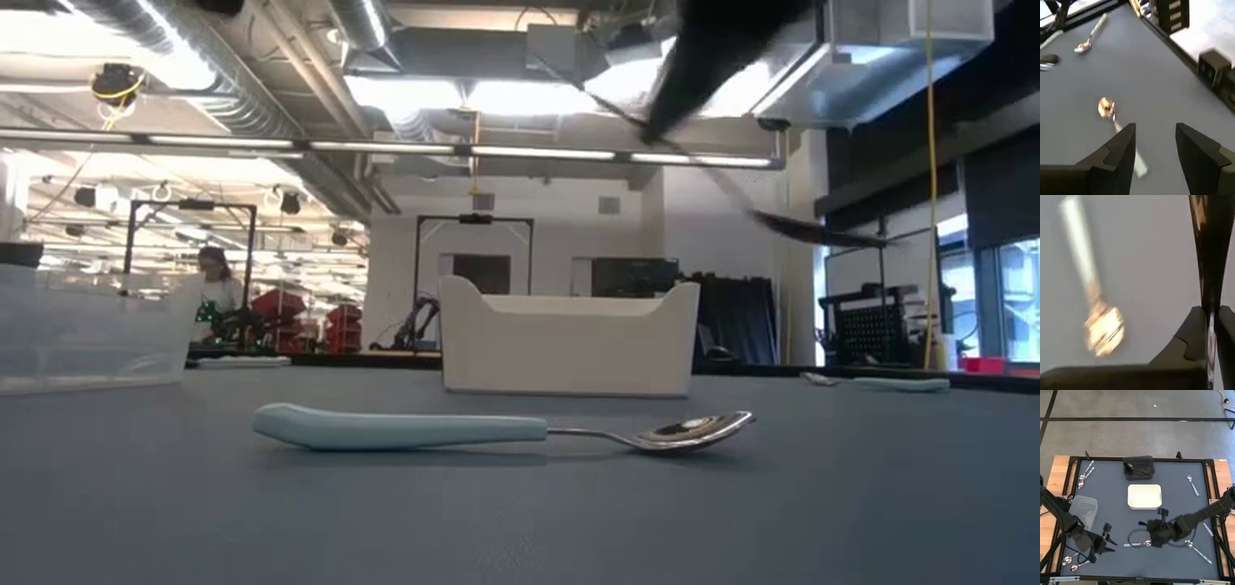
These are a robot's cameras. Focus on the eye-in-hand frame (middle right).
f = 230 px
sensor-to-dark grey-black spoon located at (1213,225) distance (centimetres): 7.8
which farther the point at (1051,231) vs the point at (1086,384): point at (1051,231)
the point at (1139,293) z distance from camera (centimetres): 24.6
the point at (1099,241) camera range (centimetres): 25.7
